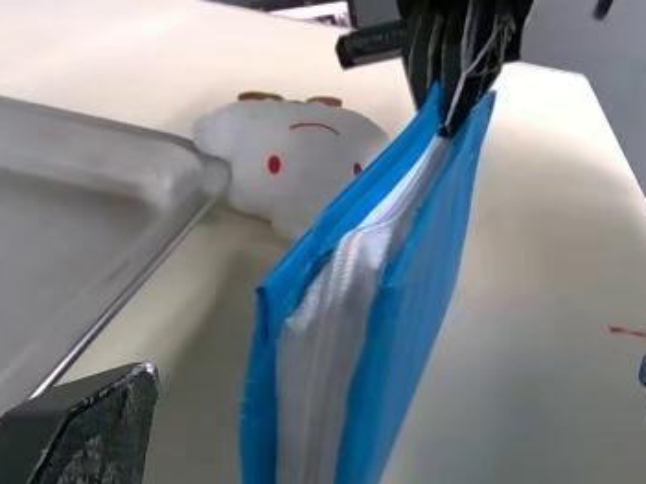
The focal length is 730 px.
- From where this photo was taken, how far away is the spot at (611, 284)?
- ~0.319 metres
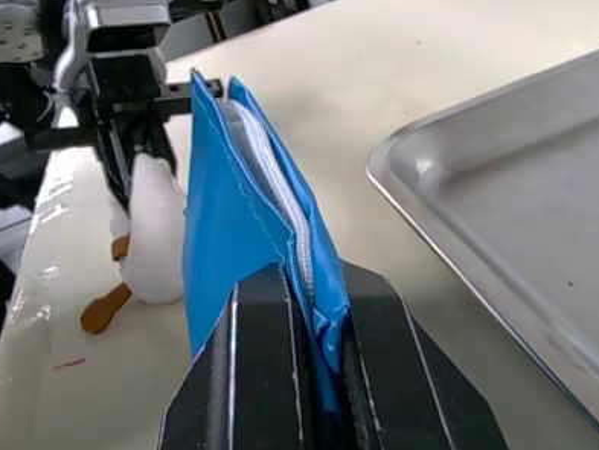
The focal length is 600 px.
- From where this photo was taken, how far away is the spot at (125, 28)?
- ~0.296 metres
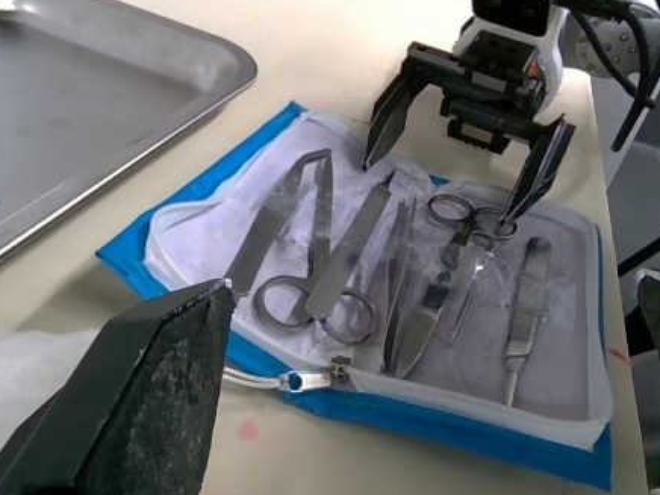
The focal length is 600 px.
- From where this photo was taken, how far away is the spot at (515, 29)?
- ~0.297 metres
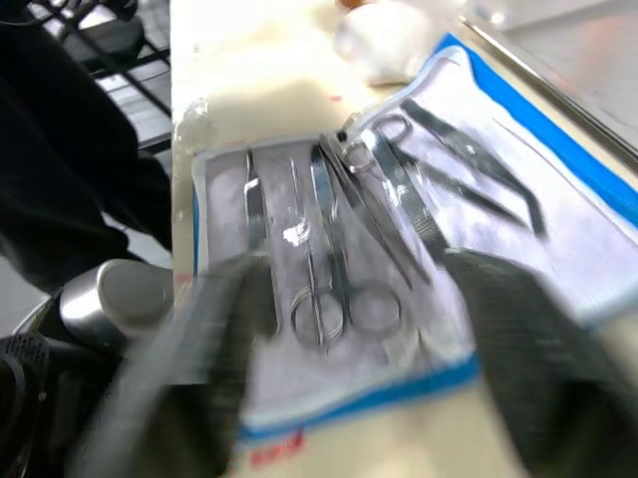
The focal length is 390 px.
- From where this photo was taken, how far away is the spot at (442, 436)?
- ~0.131 metres
